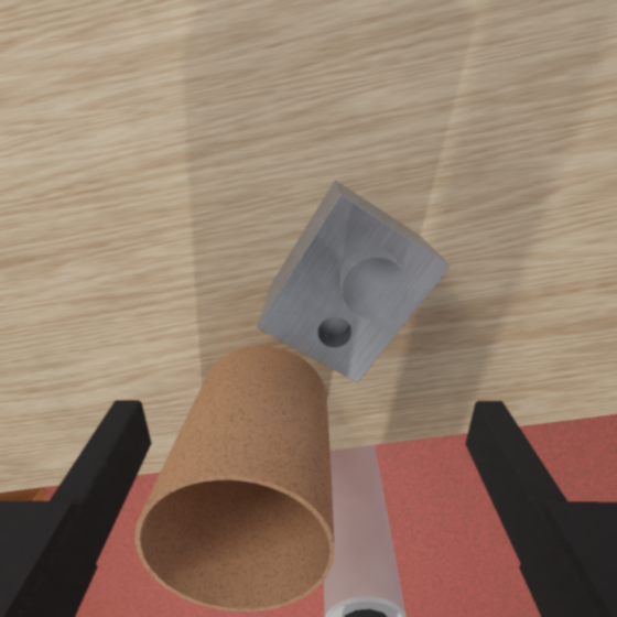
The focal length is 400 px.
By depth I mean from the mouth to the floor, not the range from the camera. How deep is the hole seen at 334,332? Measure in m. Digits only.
0.017
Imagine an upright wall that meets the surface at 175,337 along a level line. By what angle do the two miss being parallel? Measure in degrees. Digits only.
90
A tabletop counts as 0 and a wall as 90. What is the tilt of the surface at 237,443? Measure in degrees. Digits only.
90
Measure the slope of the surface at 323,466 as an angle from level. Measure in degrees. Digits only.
89
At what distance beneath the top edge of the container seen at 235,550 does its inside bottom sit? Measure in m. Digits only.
0.130
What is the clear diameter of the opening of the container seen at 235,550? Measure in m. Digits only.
0.104
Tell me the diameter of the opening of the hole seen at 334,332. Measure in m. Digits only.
0.020
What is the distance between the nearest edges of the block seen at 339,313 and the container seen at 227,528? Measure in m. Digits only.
0.039
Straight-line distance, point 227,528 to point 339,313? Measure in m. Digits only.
0.181
